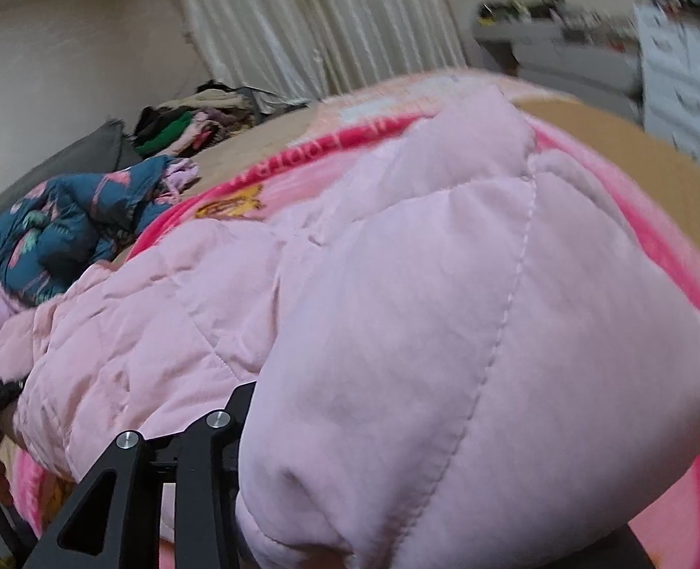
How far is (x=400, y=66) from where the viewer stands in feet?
7.114

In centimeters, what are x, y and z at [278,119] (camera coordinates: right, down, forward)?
(-37.9, -89.5, 149.8)

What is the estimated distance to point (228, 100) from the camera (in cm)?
197.5

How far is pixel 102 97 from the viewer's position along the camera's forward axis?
1562mm

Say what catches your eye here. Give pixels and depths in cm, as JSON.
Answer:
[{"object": "jacket", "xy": [495, 332], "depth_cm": 4.6}]

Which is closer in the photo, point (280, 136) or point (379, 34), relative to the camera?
point (280, 136)

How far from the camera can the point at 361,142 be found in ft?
1.933

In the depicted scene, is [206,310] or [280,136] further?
[280,136]

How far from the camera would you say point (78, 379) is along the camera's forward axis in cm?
14.9

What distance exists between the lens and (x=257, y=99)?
2.294m

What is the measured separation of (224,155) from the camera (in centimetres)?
125.6

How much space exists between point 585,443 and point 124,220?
3.537ft

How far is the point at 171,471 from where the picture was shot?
6.3cm

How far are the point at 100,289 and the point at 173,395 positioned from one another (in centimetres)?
19.1

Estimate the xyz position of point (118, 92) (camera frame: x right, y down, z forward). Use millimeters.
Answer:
(-1959, -1649, 1728)

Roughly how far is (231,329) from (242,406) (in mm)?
81

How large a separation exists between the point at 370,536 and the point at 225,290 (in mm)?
156

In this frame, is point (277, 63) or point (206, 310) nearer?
point (206, 310)
